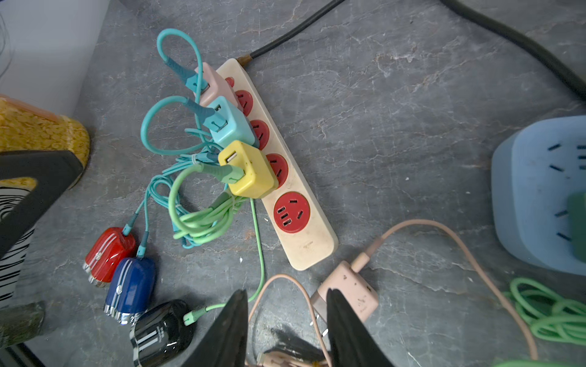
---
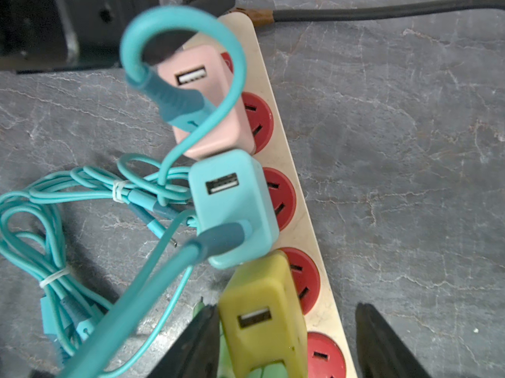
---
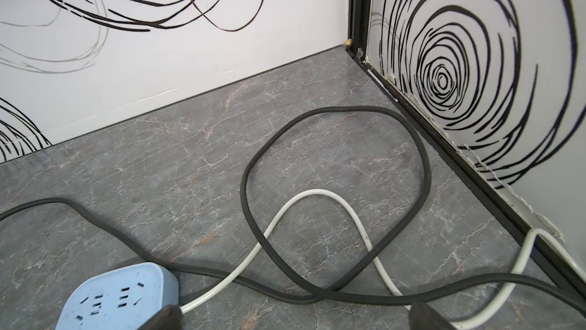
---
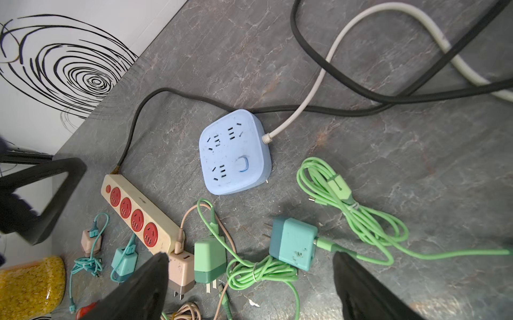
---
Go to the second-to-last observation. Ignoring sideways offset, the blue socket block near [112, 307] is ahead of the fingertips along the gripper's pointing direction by 7.6 cm.
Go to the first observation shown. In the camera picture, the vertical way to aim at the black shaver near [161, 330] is down.
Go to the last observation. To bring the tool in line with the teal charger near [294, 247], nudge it right.
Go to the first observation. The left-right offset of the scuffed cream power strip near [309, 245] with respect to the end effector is 2.0 cm to the right.
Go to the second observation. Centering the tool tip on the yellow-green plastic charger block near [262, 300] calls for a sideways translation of 0.9 cm to the left.
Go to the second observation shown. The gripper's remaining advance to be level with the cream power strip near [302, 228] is 5.5 cm.
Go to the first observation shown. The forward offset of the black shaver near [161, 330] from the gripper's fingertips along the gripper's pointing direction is 7.0 cm.
